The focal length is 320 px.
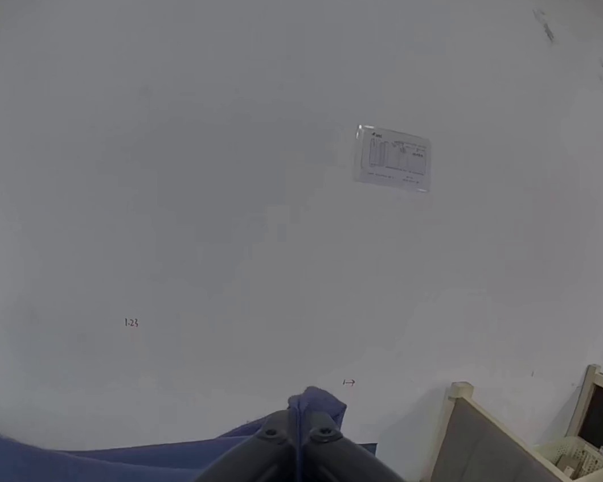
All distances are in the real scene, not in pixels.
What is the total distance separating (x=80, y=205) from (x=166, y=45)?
1.681 feet

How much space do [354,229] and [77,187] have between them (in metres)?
0.772

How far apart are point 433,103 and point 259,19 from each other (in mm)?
567

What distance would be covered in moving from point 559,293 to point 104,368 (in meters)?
1.537

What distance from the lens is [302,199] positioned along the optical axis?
828mm

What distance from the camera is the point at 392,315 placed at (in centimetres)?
85.5

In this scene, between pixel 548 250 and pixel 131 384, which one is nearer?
pixel 131 384

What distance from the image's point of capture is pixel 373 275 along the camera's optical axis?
33.42 inches

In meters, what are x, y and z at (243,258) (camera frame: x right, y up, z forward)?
(-0.147, -0.043, 0.808)

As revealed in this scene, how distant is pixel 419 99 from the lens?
0.869 m

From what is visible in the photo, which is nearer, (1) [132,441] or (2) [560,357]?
(1) [132,441]

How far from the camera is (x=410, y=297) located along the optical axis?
86.2 centimetres

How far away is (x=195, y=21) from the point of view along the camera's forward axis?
79.2 cm

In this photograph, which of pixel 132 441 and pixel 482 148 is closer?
pixel 132 441

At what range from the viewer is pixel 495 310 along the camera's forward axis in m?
0.899

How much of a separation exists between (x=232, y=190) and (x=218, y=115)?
0.681 ft

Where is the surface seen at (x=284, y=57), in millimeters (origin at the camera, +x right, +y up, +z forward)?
(-47, 517, 823)

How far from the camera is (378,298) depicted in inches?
33.48

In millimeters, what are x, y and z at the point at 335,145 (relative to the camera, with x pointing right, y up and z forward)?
(90, 254, 838)

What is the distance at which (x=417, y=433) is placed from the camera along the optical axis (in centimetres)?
86.5

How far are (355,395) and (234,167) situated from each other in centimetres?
70.7
